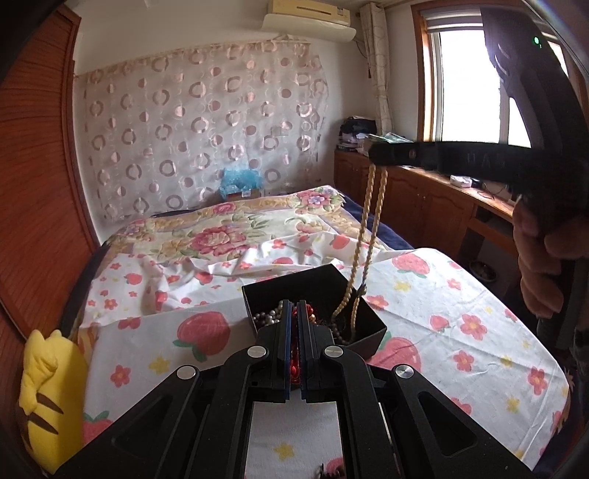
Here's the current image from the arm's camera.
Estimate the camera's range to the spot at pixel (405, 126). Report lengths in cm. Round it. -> 166
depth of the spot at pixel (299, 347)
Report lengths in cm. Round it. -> 8
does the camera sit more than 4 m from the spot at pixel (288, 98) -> Nope
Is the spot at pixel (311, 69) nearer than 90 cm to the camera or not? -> Nope
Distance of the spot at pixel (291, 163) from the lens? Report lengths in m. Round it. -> 2.01
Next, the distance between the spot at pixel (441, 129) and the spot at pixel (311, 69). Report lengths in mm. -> 1289
